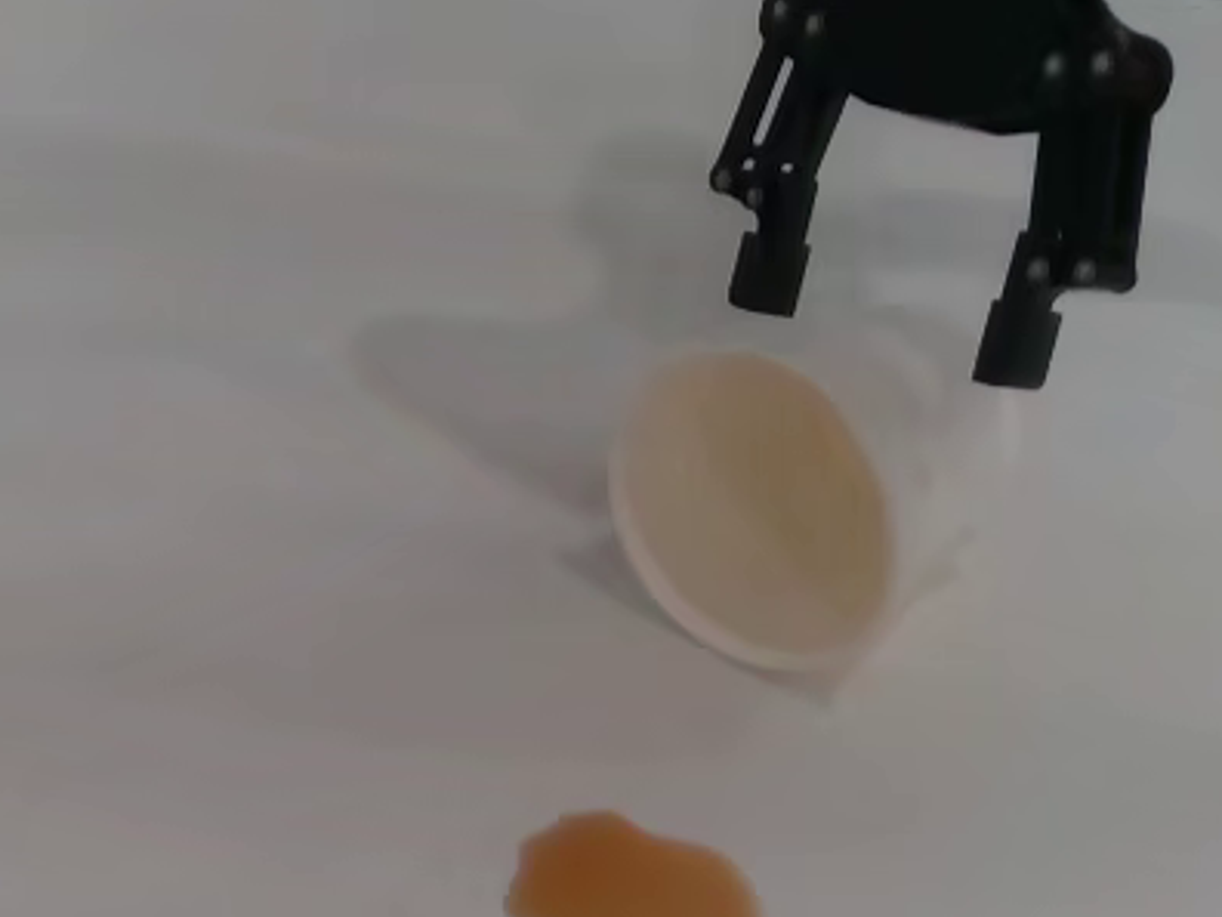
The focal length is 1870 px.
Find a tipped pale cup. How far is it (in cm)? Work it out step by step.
Pixel: (763, 507)
Endpoints: (644, 384), (938, 573)
Size in pixels = sqrt((938 - 644)^2 + (573 - 384)^2) = 350 px
Actual size: about 8.5 cm
Depth = focal length * actual size / size in pixels = 1870 * 8.5 / 350 = 45.4 cm
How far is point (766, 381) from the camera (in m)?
0.43
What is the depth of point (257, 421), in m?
0.49
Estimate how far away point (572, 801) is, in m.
0.37
